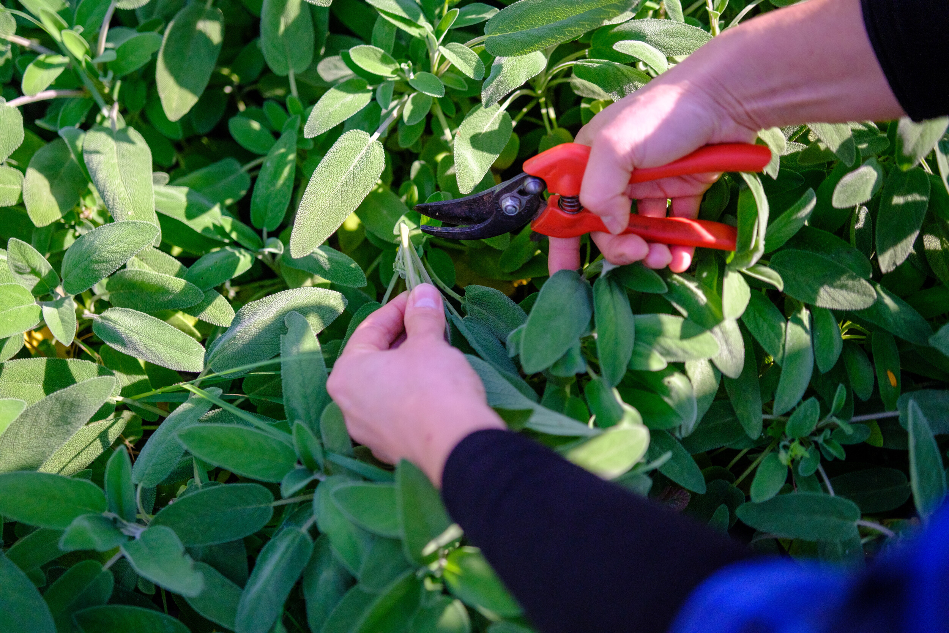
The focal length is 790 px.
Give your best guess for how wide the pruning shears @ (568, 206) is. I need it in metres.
0.050 metres

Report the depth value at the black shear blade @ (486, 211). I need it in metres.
0.485 metres

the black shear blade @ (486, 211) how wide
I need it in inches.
1.1 inches

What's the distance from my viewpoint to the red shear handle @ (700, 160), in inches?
16.9 inches

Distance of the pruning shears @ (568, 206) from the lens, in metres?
0.460 metres

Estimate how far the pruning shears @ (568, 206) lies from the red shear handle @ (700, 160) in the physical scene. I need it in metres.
0.077 metres

